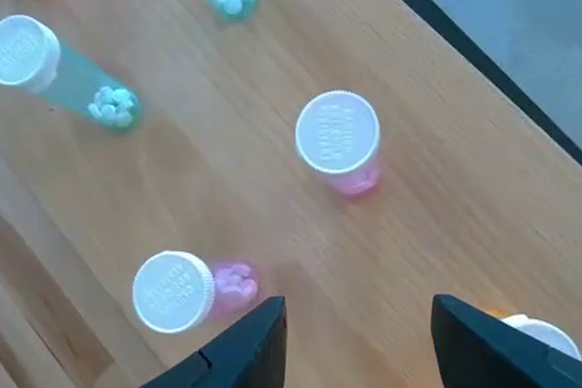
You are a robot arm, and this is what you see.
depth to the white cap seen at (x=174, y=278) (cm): 13.8
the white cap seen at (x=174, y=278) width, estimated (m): 0.027
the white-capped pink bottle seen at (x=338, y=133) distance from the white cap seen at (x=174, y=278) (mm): 70
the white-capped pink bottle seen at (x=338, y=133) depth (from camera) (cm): 13.2
